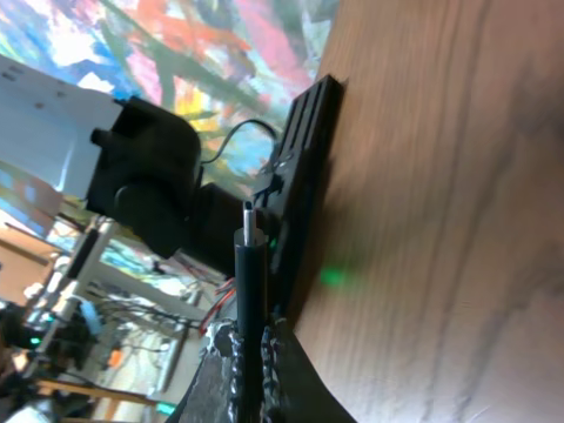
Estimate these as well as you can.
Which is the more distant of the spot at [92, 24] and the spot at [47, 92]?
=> The spot at [92, 24].
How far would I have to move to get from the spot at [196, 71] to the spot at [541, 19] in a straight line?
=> 85.8 centimetres.
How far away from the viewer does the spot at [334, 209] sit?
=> 31.4 centimetres.
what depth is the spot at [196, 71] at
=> 97.1 centimetres.
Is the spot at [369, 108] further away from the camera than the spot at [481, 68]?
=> Yep.
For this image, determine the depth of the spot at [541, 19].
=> 24.1 centimetres.
